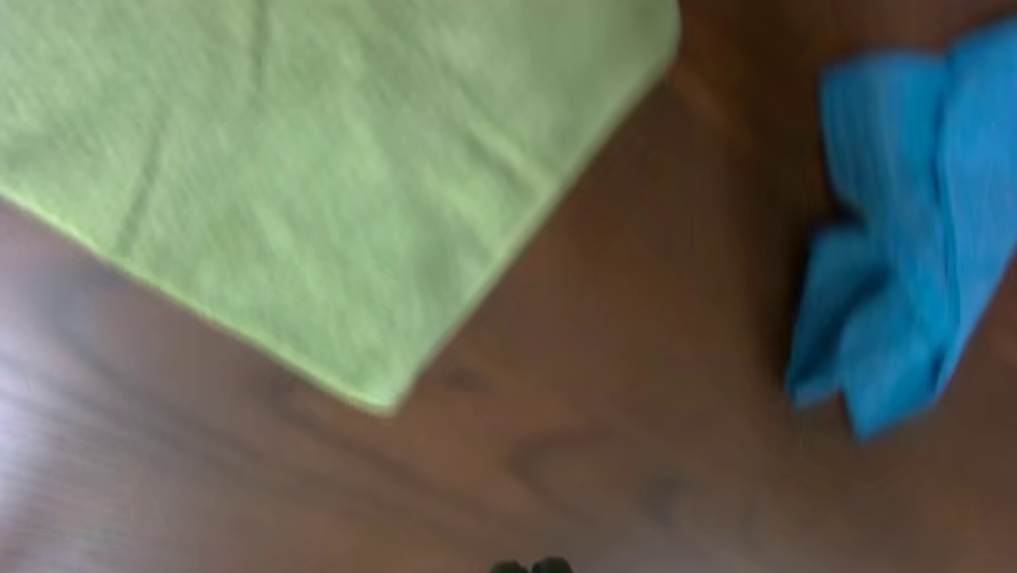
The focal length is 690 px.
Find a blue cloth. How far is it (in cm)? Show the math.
Position in the image: (944, 125)
Opposite edges: (914, 413), (957, 45)
Apparent size = √((957 - 914)² + (413 - 45)²) = 371 px
Physical size ≈ 23.2 cm
Depth = focal length · physical size / apparent size = 690 · 23.2 / 371 = 43.1 cm
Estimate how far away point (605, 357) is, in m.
0.39
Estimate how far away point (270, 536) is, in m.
0.34
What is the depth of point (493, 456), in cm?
37.5
